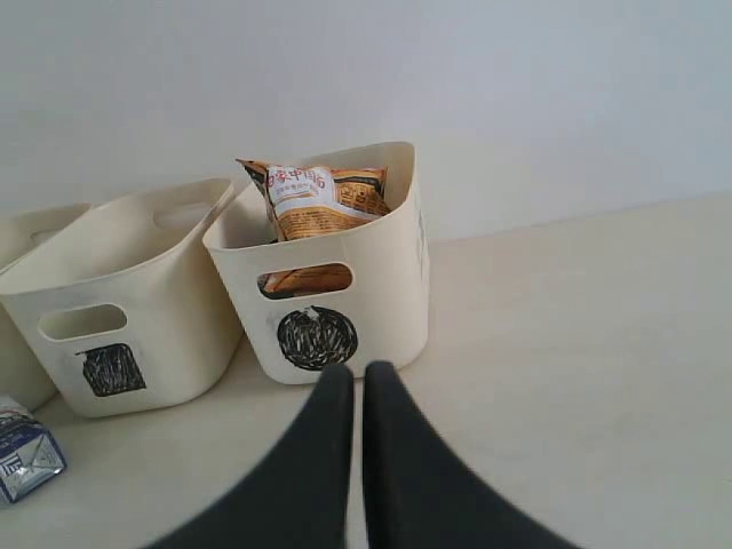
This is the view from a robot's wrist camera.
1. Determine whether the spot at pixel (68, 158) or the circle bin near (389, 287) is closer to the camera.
the circle bin near (389, 287)
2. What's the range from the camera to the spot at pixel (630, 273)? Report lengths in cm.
54.5 centimetres
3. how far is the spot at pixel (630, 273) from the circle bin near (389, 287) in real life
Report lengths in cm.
25.6 centimetres
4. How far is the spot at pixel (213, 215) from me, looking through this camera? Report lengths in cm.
53.0 centimetres
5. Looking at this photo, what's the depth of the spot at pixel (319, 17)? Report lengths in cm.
59.0 centimetres
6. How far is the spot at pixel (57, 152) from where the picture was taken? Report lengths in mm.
685 millimetres
